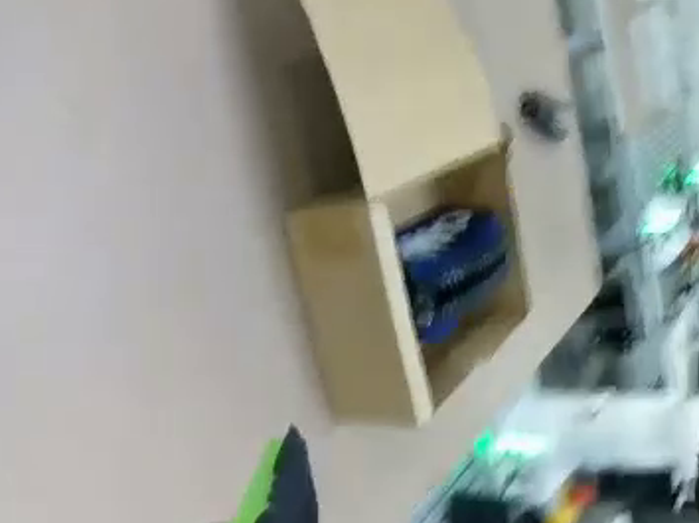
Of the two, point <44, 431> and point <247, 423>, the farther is point <247, 423>.
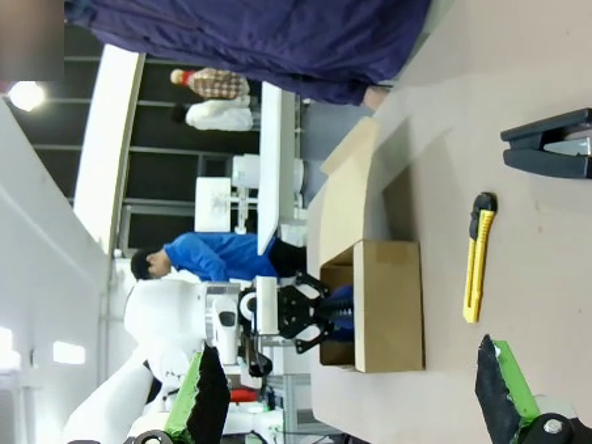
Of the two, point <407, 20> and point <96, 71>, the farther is point <96, 71>.
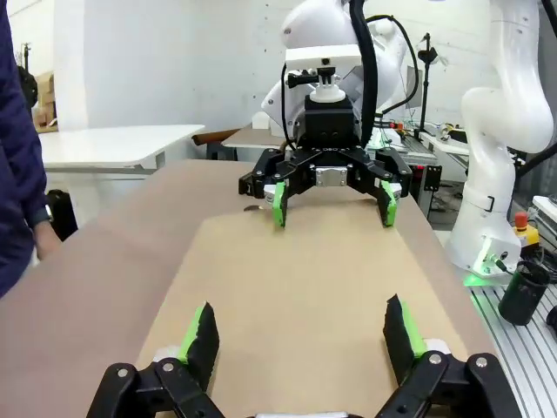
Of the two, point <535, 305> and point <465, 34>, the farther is point <465, 34>.
